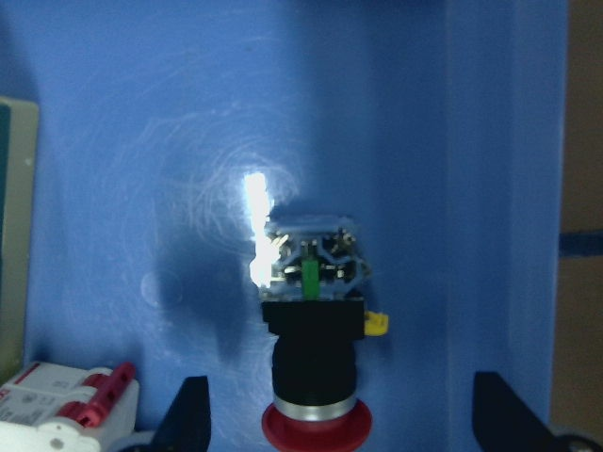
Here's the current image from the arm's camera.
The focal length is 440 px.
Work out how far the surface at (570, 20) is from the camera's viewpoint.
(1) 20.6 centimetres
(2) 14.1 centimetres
2

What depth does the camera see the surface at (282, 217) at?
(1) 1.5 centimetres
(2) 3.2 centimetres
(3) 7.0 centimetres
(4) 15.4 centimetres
4

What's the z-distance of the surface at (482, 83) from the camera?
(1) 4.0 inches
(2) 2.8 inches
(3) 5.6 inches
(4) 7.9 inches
3

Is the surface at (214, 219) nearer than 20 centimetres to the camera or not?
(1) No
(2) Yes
2

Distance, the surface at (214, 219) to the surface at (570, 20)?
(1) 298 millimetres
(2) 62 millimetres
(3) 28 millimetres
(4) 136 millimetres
4

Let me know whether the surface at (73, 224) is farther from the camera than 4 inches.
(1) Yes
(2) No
1

